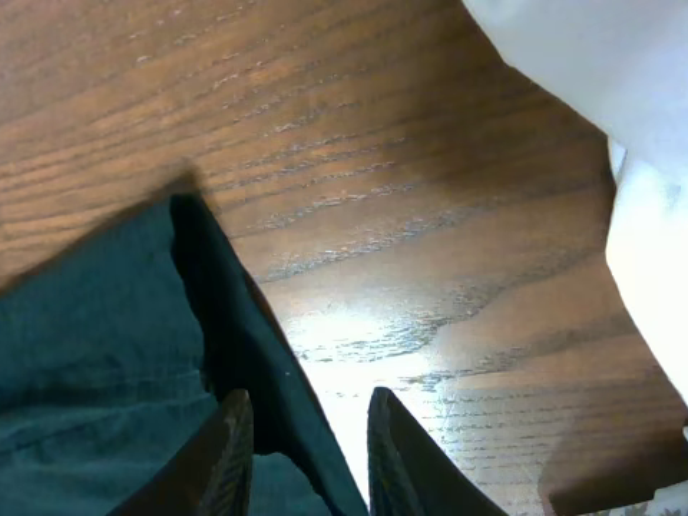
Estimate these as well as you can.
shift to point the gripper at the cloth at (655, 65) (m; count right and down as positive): +0.07, -0.07
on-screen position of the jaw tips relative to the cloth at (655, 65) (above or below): below
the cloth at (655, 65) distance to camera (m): 0.09
